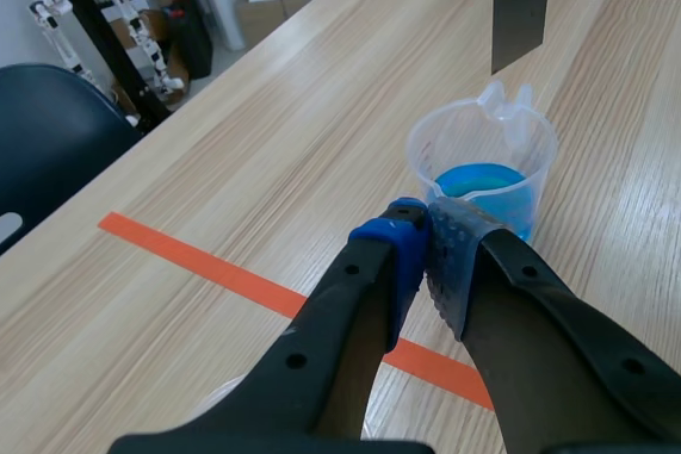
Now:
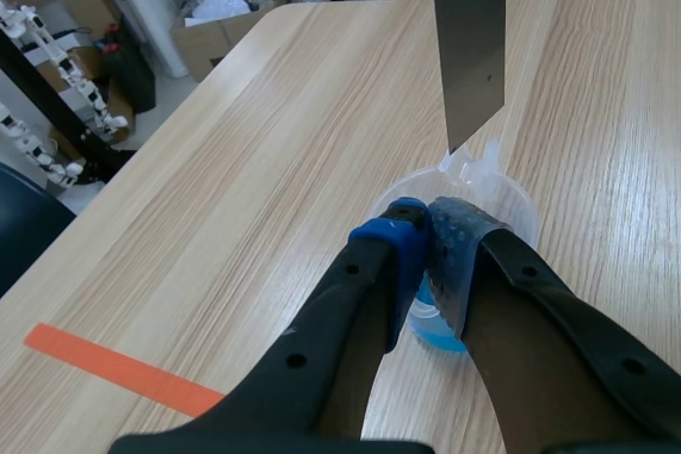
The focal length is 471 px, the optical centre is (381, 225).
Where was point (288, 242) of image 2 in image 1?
[333, 169]
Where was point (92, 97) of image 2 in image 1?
[154, 57]
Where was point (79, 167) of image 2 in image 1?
[135, 120]
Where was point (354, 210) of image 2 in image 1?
[395, 149]
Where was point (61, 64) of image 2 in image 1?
[131, 23]
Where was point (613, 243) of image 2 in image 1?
[624, 196]
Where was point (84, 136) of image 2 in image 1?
[142, 92]
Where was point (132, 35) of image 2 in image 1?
[198, 5]
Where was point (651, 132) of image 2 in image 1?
[676, 111]
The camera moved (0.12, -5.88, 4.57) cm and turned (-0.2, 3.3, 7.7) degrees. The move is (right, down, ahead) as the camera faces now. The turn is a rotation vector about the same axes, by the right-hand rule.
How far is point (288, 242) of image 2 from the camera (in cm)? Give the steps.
Same point in image 1: (333, 169)
Lens distortion: small
Corrected for the turn = (333, 169) rotated by (0.2, -3.3, -7.7) degrees = (298, 176)
Parallax in y = 176 − 242 = -66 px
Pixels from centre = 176 − 225 = -49 px
Depth = (focal length × move down − pixels from centre × move ahead) ÷ parallax = (471 × (-5.88) − (-49) × 4.57) ÷ (-66) = (-2769.48 − (-223.93)) ÷ (-66) = -2545.55 ÷ (-66) = 38.6 cm
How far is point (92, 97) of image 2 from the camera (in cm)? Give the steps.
Same point in image 1: (154, 57)
Lens distortion: small
Corrected for the turn = (154, 57) rotated by (0.2, -3.3, -7.7) degrees = (98, 85)
Parallax in y = 85 − 97 = -12 px
Pixels from centre = 85 − 225 = -140 px
Depth = (focal length × move down − pixels from centre × move ahead) ÷ parallax = (471 × (-5.88) − (-140) × 4.57) ÷ (-12) = (-2769.48 − (-639.8)) ÷ (-12) = -2129.68 ÷ (-12) = 177.5 cm
